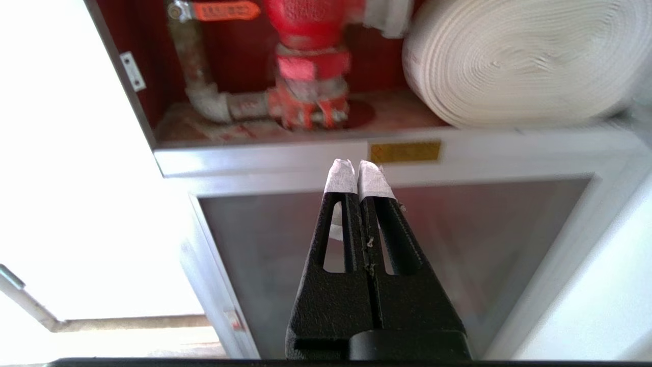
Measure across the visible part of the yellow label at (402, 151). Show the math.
True size ~ 9.4 cm
Edges: (367, 153), (442, 150)
Apparent size = sqrt((442 - 367)**2 + (153 - 150)**2) = 75 px
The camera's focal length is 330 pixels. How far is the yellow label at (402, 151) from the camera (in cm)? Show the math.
Depth = focal length * true size / apparent size = 330 * 9.4 / 75 = 41.4 cm
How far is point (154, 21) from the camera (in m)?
0.465
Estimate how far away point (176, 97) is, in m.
0.543
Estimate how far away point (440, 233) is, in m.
0.521
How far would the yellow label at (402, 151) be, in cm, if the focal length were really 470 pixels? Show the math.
Depth = focal length * true size / apparent size = 470 * 9.4 / 75 = 58.9 cm
